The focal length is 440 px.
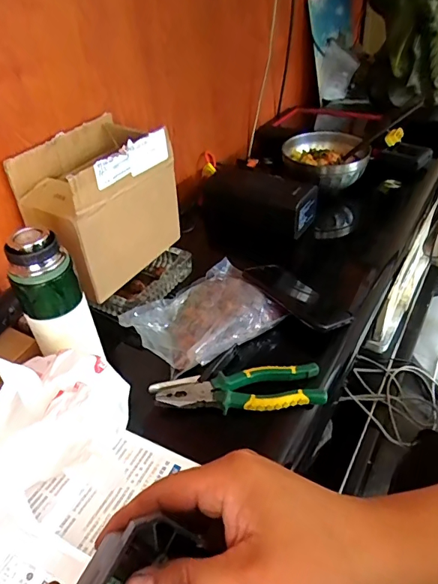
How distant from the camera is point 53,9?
0.549 m

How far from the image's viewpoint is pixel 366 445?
854 millimetres

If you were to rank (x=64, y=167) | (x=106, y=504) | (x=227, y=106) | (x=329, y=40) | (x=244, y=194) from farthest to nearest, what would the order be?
(x=329, y=40), (x=227, y=106), (x=244, y=194), (x=64, y=167), (x=106, y=504)

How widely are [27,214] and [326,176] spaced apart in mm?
505

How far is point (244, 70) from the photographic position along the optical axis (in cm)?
97.6

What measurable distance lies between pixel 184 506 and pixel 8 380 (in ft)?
0.776

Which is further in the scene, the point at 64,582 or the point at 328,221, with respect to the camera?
the point at 328,221

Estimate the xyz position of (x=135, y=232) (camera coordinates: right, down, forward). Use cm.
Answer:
(-12.0, -8.5, 63.2)

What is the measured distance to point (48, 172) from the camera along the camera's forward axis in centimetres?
58.4

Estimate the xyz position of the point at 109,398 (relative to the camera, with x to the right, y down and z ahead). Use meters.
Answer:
(-0.121, 0.117, 0.485)

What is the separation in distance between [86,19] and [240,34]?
0.463 meters

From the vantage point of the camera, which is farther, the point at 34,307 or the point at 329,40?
the point at 329,40

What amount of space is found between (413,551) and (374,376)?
0.750 m

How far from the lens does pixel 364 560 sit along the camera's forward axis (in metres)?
0.212

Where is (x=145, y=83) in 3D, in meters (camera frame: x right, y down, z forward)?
(-0.121, -0.344, 0.730)

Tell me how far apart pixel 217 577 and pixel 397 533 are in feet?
0.307

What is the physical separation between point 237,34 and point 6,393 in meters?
0.892

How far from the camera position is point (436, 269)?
46.86 inches

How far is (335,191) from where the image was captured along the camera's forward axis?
2.717 feet

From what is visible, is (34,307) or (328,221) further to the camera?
(328,221)

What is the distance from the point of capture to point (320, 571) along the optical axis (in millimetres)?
204

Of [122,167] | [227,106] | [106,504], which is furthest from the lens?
[227,106]

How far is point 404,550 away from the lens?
0.221 meters
